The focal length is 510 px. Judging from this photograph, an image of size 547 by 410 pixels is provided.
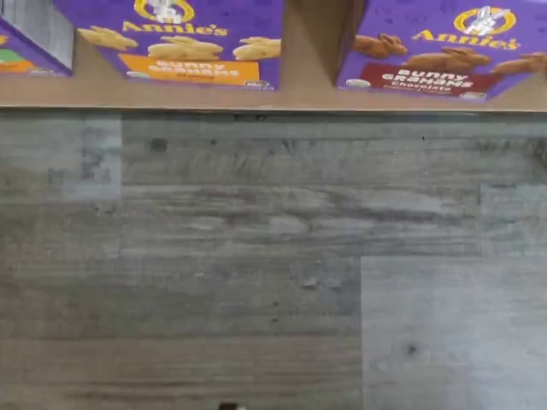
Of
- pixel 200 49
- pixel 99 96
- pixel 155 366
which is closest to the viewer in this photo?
pixel 200 49

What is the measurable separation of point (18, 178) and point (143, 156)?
5.04 inches

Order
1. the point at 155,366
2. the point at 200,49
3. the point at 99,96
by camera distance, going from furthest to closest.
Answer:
the point at 155,366 → the point at 99,96 → the point at 200,49

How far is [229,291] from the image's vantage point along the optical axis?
53.2cm

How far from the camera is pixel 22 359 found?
52.6 centimetres

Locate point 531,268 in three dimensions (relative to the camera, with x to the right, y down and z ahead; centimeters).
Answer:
(26.0, 5.6, 53.9)

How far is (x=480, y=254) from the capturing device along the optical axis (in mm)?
538

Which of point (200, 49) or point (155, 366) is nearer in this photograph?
point (200, 49)

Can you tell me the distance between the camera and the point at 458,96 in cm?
45.1

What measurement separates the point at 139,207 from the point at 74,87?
0.132m

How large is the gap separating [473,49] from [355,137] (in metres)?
0.205

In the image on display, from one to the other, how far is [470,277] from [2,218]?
19.06 inches

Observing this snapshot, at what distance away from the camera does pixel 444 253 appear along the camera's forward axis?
537mm

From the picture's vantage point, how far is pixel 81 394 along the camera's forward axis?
525mm

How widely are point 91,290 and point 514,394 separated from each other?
0.447 metres

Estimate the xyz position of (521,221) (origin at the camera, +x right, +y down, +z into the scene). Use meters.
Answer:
(0.251, 0.008, 0.540)

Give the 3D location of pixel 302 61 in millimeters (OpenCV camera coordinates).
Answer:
(19, -140, 472)

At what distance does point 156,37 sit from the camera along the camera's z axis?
342mm

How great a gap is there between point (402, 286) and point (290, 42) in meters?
0.268

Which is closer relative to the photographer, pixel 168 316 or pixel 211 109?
pixel 211 109

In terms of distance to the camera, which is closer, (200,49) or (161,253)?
(200,49)

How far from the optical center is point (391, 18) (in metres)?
0.312

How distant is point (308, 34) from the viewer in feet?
1.547
